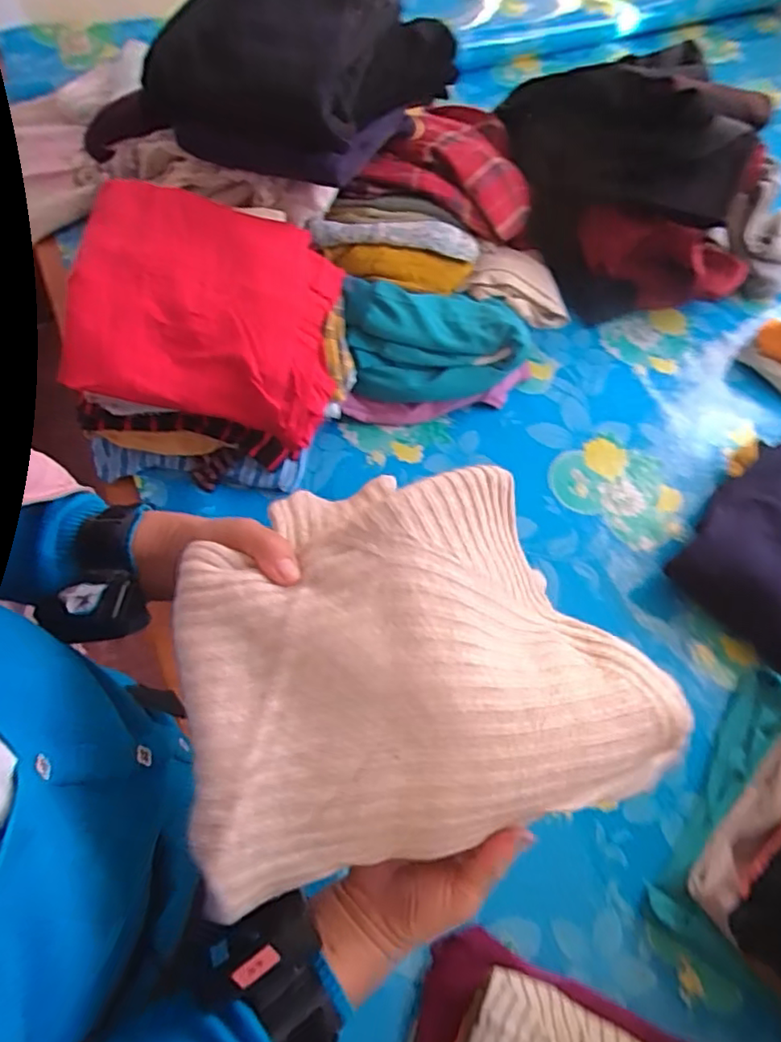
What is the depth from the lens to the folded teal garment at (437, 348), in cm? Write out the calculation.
Edges: (346, 337), (529, 355)
True span across the line of sight ≈ 27.3 cm
Apparent span = √((529 - 346)² + (355 - 337)²) = 184 px
Focal length ≈ 600 px
Depth = focal length × true span / apparent span = 600 × 27.3 / 184 = 89.0 cm
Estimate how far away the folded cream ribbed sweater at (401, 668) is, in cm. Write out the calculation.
Edges: (189, 843), (681, 690)
True span across the line of sight ≈ 31.0 cm
Apparent span = √((681 - 189)² + (843 - 690)²) = 515 px
Depth = focal length × true span / apparent span = 600 × 31.0 / 515 = 36.1 cm
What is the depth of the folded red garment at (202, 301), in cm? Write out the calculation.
Edges: (65, 307), (336, 385)
True span across the line of sight ≈ 35.5 cm
Apparent span = √((336 - 65)² + (385 - 307)²) = 282 px
Depth = focal length × true span / apparent span = 600 × 35.5 / 282 = 75.5 cm
